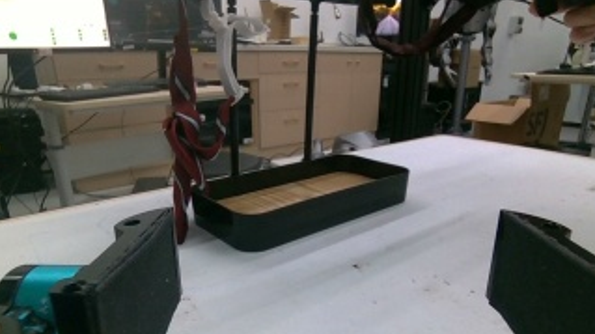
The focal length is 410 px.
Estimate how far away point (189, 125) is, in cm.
26.8
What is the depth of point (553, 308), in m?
0.077
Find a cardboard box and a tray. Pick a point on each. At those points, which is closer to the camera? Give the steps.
Cardboard box: at (523, 120), depth ≈ 209.5 cm
Tray: at (243, 217), depth ≈ 29.0 cm
Comparison: 29.0 < 209.5
Closer: tray
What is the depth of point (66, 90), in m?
1.394
